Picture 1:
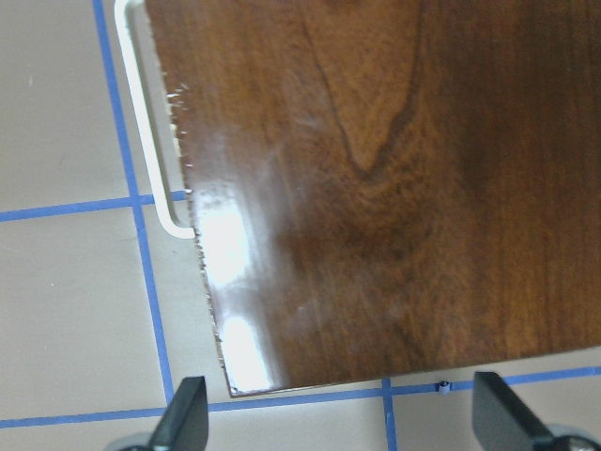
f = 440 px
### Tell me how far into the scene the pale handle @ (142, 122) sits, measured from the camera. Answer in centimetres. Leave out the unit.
29.1

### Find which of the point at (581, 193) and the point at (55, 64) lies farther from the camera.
point at (55, 64)

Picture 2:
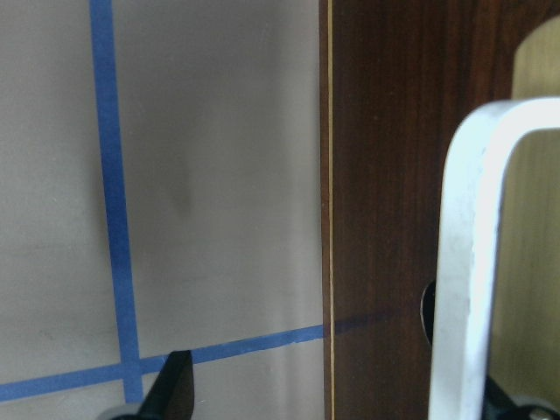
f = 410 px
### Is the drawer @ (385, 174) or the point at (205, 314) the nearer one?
drawer @ (385, 174)

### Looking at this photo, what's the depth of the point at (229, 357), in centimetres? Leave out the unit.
25.4

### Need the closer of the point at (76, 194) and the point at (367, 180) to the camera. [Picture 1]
point at (367, 180)

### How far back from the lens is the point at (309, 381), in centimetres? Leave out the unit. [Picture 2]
27.9

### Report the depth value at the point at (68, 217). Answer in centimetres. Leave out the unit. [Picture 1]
46.2

